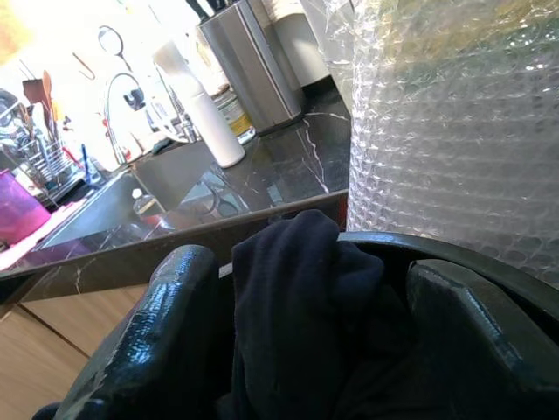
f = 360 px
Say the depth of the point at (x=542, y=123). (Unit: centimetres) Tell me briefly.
The scene depth at the point at (x=542, y=123) is 13.7cm.
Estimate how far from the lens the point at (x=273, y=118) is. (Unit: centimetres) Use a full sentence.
The distance from the camera to the point at (x=273, y=118) is 69.3cm.
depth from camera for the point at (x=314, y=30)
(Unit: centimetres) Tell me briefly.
The point at (x=314, y=30) is at a depth of 18.1cm.
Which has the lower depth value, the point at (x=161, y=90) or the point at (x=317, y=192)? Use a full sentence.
Looking at the point at (x=161, y=90) and the point at (x=317, y=192), the camera sits closer to the point at (x=317, y=192).
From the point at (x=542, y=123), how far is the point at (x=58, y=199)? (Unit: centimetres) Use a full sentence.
The point at (x=542, y=123) and the point at (x=58, y=199) sit about 124.5cm from each other.
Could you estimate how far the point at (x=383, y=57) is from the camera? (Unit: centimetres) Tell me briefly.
The point at (x=383, y=57) is at a depth of 16.0cm.
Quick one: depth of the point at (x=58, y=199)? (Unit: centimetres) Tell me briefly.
The point at (x=58, y=199) lies at roughly 109.6cm from the camera.
